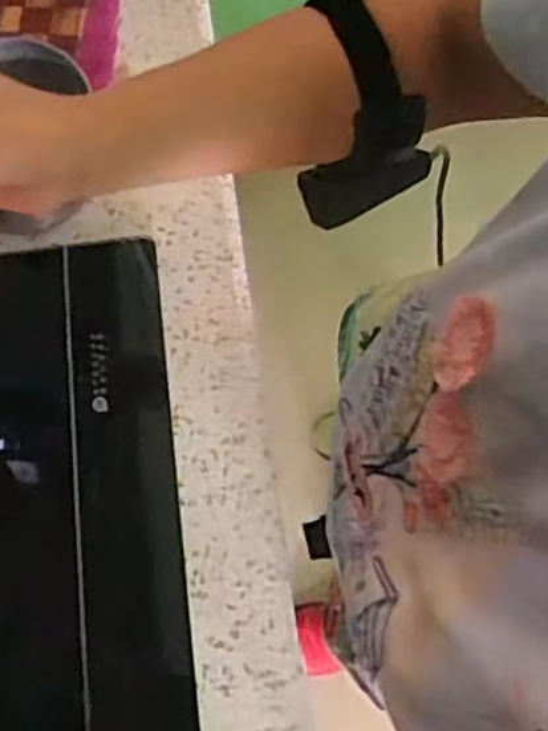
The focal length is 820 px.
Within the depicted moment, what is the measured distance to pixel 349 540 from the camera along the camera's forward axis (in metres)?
0.432

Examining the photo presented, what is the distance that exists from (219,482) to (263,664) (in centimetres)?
11.6

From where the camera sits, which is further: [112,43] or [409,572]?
[112,43]

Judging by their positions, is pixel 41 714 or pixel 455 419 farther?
pixel 41 714

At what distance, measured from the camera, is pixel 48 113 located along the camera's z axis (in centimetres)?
31.9

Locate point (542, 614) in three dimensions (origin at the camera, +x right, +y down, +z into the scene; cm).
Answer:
(8.0, 7.3, 27.4)

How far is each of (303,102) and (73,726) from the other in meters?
0.429

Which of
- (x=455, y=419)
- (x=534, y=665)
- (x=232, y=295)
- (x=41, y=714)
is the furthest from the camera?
(x=232, y=295)

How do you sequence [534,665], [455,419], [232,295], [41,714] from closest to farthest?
[534,665], [455,419], [41,714], [232,295]

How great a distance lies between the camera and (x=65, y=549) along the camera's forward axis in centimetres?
61.2

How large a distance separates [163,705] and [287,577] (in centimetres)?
11.7

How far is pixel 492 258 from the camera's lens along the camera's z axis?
32.8cm

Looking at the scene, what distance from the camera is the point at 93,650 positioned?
0.593m

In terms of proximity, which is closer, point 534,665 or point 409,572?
point 534,665

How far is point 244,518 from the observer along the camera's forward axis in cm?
59.2

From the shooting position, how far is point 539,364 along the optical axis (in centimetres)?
29.0

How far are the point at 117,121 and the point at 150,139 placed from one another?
1.8 centimetres

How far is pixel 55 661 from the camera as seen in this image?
22.94 inches

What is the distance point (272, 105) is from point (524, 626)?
22.8cm

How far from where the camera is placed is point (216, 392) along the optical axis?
1.995ft

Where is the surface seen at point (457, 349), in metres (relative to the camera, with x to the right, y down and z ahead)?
(0.070, -0.008, 0.329)

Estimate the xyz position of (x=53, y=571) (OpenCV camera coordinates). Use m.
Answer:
(-0.158, 0.141, 0.604)

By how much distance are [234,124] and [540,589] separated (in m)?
0.219
